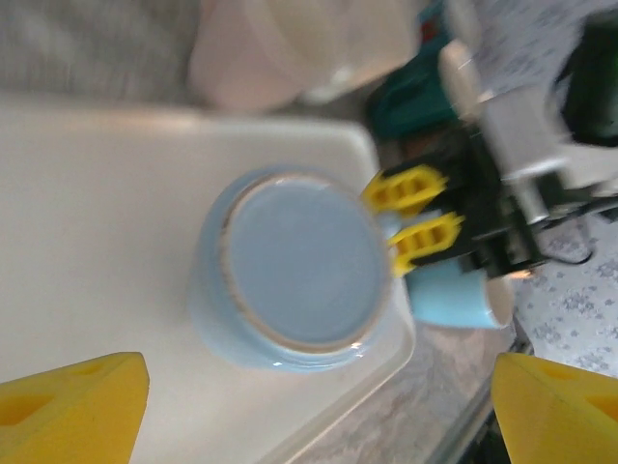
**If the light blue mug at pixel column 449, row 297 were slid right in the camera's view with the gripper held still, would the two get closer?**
no

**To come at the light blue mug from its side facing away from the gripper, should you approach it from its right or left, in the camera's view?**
right

